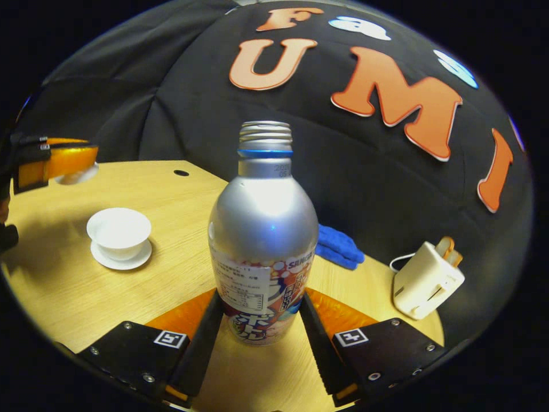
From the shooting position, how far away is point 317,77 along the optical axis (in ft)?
1.151

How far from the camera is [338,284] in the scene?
330mm

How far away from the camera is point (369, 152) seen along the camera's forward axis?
1.197ft

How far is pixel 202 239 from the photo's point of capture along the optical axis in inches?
12.36

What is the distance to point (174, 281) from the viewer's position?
0.672 feet

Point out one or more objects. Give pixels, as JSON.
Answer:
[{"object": "white toaster", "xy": [425, 280]}, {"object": "lid", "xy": [75, 175]}, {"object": "uncapped silver water bottle", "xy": [262, 229]}, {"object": "open teacup", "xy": [118, 228]}]

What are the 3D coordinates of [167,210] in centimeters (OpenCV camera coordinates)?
(-23.3, 1.1, 35.4)

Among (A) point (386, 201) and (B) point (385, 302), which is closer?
(B) point (385, 302)

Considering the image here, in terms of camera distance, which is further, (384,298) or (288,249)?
(384,298)

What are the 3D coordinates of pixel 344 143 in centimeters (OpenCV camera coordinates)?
(16.5, -16.4, 38.4)

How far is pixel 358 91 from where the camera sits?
32.1 centimetres

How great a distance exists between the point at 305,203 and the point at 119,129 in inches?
33.80

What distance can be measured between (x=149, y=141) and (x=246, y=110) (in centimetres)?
41.6

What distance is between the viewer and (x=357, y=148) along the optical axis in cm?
37.5

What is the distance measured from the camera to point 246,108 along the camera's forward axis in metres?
0.451

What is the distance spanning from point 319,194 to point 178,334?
1.423 feet

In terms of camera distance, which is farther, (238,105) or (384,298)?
(238,105)

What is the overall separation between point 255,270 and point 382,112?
0.446m
